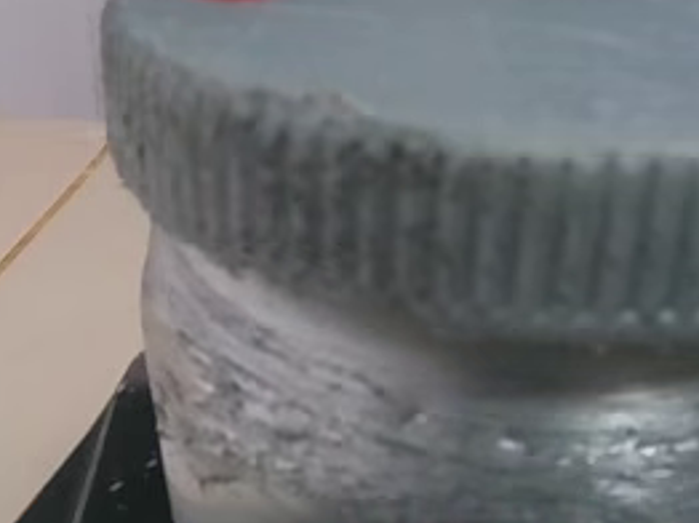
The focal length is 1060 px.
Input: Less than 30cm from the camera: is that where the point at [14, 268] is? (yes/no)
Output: no
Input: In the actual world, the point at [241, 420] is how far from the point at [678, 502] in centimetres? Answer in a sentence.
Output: Measured point to point, the point at [241, 420] and the point at [678, 502] are 2.3cm apart.
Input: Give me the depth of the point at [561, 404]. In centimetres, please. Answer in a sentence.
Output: The range from the camera to the point at [561, 404] is 5.2cm.
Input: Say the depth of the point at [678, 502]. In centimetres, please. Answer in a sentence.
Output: The z-distance from the camera to the point at [678, 502] is 5.3cm.
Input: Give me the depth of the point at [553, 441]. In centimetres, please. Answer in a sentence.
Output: The camera sees the point at [553, 441] at a depth of 5.2cm.
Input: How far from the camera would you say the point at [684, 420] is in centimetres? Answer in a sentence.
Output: The camera's distance to the point at [684, 420] comes out to 5.2cm.
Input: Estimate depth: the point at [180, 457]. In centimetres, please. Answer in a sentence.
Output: The distance between the lens and the point at [180, 457] is 6.1cm.
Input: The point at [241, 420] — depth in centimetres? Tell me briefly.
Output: The scene depth at the point at [241, 420] is 5.6cm.
